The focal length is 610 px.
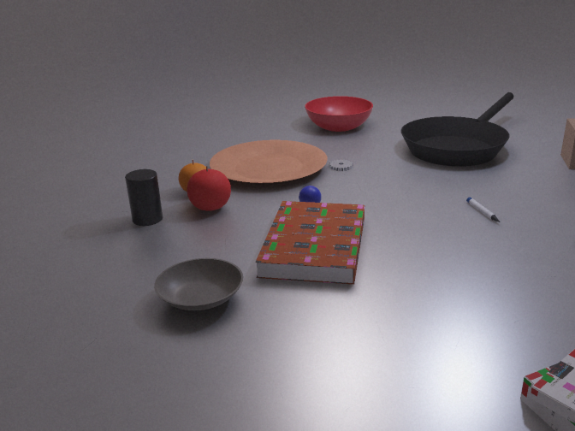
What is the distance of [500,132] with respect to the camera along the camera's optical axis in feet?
4.564

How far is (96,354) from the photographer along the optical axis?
2.568 feet

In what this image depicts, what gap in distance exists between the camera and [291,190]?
1.226 m

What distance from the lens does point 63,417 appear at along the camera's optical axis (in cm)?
68.5

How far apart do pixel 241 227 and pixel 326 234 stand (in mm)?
175

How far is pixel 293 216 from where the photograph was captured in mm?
1054

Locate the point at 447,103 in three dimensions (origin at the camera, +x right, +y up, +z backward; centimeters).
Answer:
(46.2, 32.4, -174.0)

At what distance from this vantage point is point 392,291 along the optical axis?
2.912 ft

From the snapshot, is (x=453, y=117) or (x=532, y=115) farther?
(x=532, y=115)

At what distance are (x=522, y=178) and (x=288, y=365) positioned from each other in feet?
2.411

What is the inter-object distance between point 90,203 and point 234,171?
302 mm

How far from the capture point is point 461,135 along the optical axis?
1466 millimetres

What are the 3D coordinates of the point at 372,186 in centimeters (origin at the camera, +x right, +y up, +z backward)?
(17.2, 5.8, -122.7)

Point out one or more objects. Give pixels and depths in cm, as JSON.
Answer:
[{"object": "ball", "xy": [310, 194], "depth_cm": 112.0}, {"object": "pen", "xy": [482, 209], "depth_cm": 109.9}, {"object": "pan", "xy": [457, 138], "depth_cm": 145.9}, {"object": "cylinder", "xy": [144, 197], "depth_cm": 107.9}]

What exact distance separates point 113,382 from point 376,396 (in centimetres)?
31.4

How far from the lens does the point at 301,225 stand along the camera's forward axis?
3.360 feet
